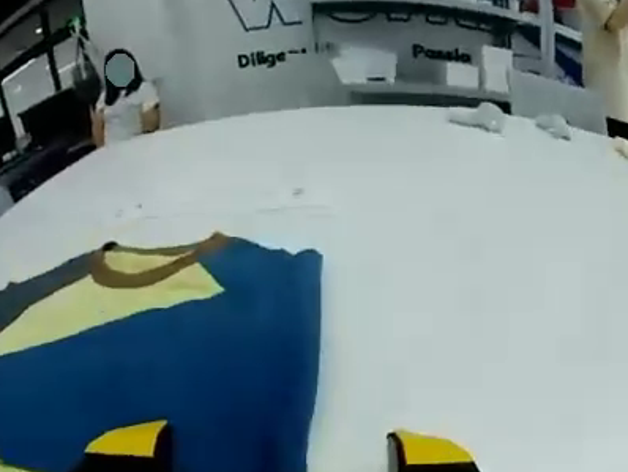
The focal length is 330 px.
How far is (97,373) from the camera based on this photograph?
0.158 metres

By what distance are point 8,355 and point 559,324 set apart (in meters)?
0.405

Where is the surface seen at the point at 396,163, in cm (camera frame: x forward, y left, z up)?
(42.8, -11.1, 9.7)

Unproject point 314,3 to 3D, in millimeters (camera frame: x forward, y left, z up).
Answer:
(1642, -51, 1391)

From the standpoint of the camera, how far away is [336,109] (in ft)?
2.691

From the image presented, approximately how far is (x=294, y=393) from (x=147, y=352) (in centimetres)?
9.6

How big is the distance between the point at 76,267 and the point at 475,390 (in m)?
0.346

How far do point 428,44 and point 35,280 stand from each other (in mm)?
2641

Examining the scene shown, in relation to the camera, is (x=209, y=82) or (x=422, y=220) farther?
(x=209, y=82)

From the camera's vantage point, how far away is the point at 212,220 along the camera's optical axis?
0.326m

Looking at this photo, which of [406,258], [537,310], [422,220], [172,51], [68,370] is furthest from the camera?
[172,51]

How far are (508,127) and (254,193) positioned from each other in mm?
643

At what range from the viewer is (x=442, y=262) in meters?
0.238

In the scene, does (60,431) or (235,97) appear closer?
(60,431)

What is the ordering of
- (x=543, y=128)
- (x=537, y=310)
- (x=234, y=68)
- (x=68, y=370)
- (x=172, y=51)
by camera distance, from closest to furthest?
(x=68, y=370) < (x=537, y=310) < (x=543, y=128) < (x=172, y=51) < (x=234, y=68)

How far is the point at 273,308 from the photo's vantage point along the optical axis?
0.197m

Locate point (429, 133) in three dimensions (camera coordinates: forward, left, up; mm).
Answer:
(572, -215, 192)

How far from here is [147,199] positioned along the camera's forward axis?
0.405 metres

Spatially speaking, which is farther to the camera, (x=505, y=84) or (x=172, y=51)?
(x=172, y=51)

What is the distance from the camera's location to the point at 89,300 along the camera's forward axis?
0.731 feet

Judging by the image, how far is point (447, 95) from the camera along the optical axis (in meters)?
2.188

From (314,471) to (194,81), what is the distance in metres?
2.673

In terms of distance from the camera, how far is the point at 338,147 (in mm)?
506
